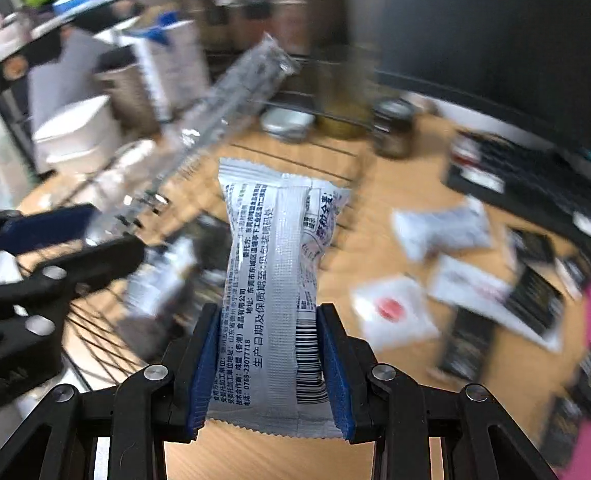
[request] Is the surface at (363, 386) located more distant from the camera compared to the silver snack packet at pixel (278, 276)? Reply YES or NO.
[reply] NO.
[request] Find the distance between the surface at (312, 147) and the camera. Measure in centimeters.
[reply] That's 43.7 cm.
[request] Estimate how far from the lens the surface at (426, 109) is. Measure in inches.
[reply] I'd estimate 18.3 in.
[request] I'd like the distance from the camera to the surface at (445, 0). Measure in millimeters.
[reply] Roughly 211 mm.
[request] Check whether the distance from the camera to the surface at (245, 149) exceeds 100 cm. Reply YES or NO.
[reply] NO.
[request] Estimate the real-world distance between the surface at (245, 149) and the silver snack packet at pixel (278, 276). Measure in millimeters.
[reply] Roughly 377 mm in a straight line.
